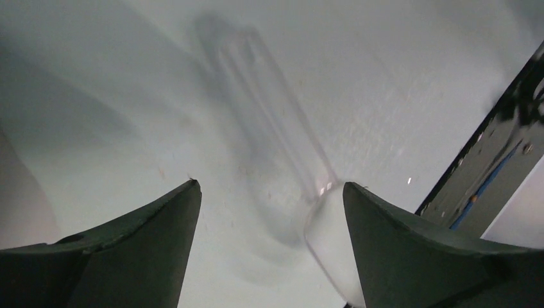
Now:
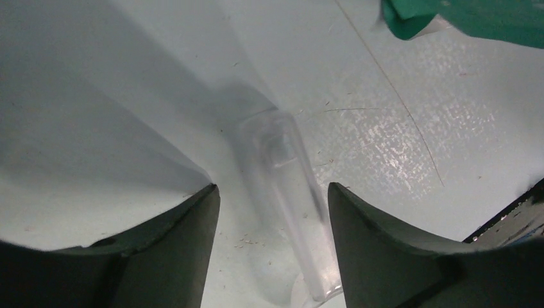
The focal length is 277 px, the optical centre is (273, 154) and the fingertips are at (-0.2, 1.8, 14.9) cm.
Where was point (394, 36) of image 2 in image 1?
out of view
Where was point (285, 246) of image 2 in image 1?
[280, 176]
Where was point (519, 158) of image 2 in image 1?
[473, 72]
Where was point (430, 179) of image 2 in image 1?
[396, 98]
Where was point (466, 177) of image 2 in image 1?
[429, 94]
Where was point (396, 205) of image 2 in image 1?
[372, 128]
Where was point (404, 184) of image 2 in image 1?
[373, 104]
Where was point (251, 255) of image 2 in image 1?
[250, 186]
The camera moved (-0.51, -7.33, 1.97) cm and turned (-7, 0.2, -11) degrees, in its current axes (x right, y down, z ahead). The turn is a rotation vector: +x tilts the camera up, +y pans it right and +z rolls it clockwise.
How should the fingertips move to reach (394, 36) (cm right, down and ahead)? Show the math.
Same point in image 1: out of view, so can't triangulate
Depth by eye ≈ 14.0 cm
Right of the camera = (x − centre x) × depth / focal length = (394 − 273) × 14.0 / 277 = 6.1 cm
Down from the camera = (y − centre y) × depth / focal length = (36 − 154) × 14.0 / 277 = -6.0 cm
From the fingertips = (right, down, depth) − fingertips = (6.1, -6.0, 14.0) − (-0.2, 1.8, 14.9) = (6.3, -7.8, -0.9) cm
Would the fingertips close on that exact spot? no
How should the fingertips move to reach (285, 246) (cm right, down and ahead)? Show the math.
Same point in image 1: (280, 176)
Lens distortion: small
Corrected for the turn = (280, 176) rotated by (7, -0.2, 11) degrees = (278, 143)
Shift in y = 143 − 246 = -103 px
Pixels from centre = 143 − 154 = -11 px
Depth = (focal length × move down − pixels from centre × move ahead) / shift = (277 × (-7.33) − (-11) × 1.97) / (-103) = (-2030.41 − (-21.67)) / (-103) = -2008.74 / (-103) = 19.5 cm
Right of the camera = (x − centre x) × depth / focal length = (285 − 273) × 19.5 / 277 = 0.8 cm
Down from the camera = (y − centre y) × depth / focal length = (246 − 154) × 19.5 / 277 = 6.5 cm
From the fingertips = (right, down, depth) − fingertips = (0.8, 6.5, 19.5) − (-0.2, 1.8, 14.9) = (1.0, 4.7, 4.6) cm
Would the fingertips close on that exact spot? no
